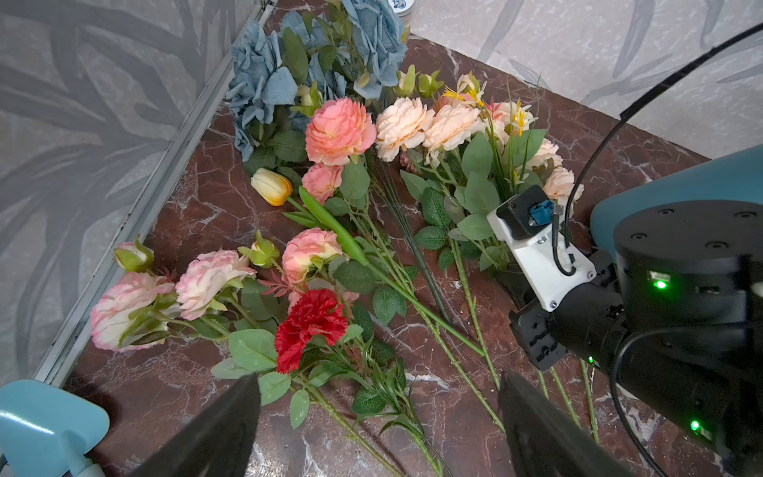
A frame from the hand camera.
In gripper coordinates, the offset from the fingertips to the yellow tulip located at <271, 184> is 120 millimeters left, 3 millimeters up and 227 millimeters forward.
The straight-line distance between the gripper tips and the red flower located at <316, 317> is 139 millimeters.
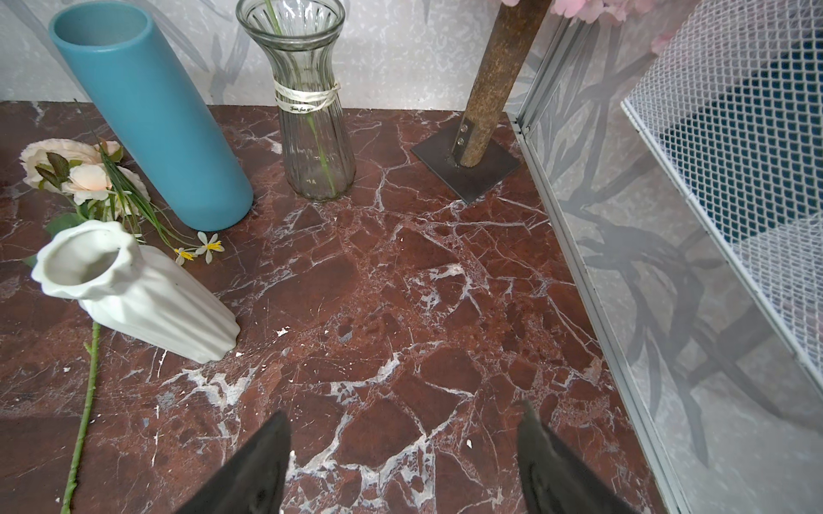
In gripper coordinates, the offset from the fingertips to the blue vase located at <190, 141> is 221 millimeters left, 56 millimeters up and 252 millimeters forward.
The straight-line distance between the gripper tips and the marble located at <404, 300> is 290 millimeters.
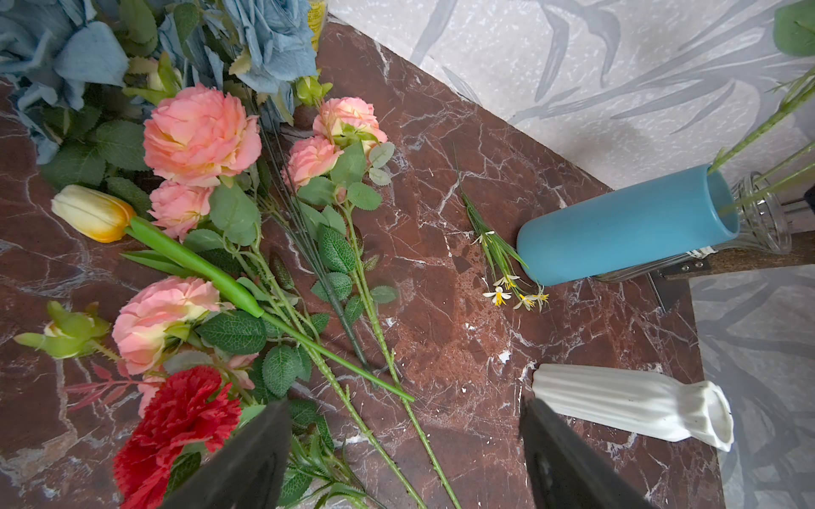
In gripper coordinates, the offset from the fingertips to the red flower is 125 millimeters left, 64 millimeters down and 42 millimeters forward.
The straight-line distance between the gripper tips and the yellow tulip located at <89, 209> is 266 millimeters.
